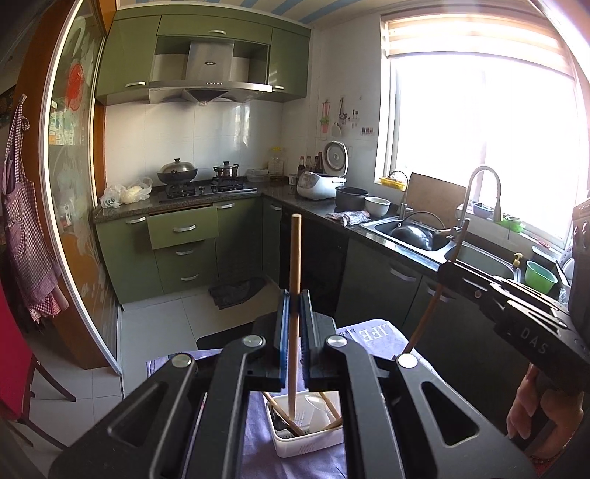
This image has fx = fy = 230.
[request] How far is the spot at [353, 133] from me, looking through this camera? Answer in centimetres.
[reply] 155.8
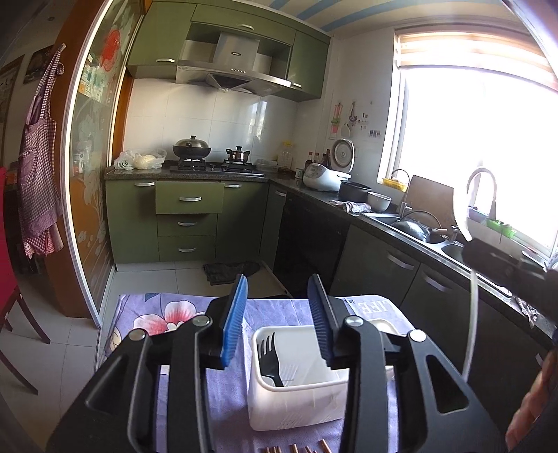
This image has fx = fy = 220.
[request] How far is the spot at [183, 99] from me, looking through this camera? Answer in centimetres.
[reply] 158.8
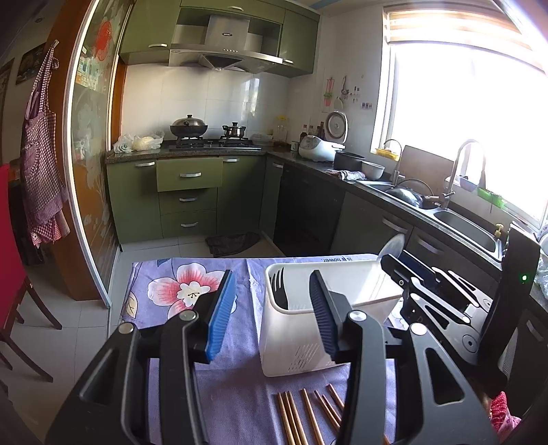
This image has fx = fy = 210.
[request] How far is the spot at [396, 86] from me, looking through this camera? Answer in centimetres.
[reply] 116.7
